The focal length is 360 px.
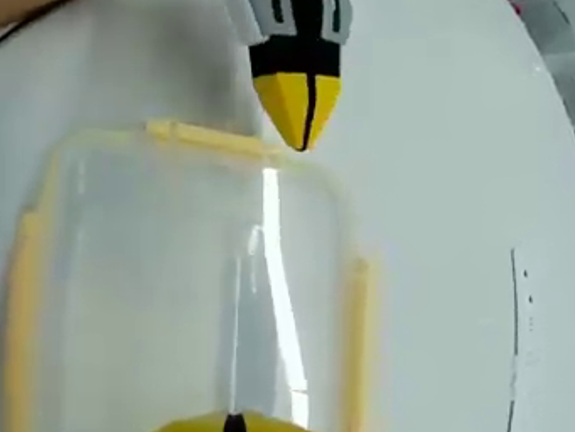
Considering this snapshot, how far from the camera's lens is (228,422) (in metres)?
0.093

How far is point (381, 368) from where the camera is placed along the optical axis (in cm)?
24.2

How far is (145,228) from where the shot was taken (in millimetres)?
198

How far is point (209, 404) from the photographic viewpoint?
0.600 ft

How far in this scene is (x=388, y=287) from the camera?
265 mm

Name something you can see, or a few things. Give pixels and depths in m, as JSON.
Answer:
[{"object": "round white table", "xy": [430, 102], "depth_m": 0.377}, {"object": "storage box", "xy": [177, 306], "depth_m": 0.193}]

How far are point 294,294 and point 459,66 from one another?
0.449 meters

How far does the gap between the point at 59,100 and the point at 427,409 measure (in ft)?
1.208

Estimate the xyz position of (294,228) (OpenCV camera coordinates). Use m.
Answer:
(0.005, 0.008, 0.242)

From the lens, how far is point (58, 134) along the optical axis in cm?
18.9

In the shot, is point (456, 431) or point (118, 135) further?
point (456, 431)

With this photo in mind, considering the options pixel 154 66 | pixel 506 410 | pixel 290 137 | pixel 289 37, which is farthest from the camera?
pixel 506 410

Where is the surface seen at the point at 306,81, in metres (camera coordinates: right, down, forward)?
(0.012, -0.074, 0.188)

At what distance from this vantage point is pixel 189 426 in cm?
8.5

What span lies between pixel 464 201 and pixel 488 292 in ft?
0.322

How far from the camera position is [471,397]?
28.1cm

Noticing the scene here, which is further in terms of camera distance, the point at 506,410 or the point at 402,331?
the point at 506,410

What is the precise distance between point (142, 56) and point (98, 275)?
0.542 ft
